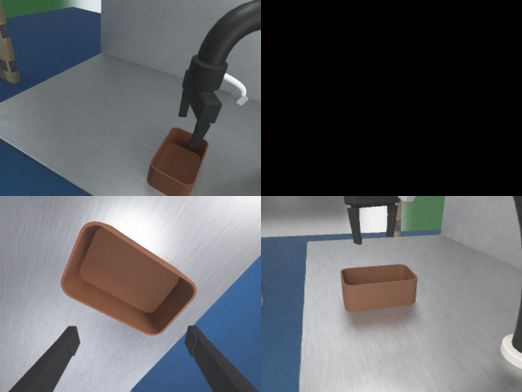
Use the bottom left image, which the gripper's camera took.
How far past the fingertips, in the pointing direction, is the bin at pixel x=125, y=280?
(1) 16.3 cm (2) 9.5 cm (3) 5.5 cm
(1)
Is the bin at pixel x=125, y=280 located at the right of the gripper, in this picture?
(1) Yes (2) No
(2)
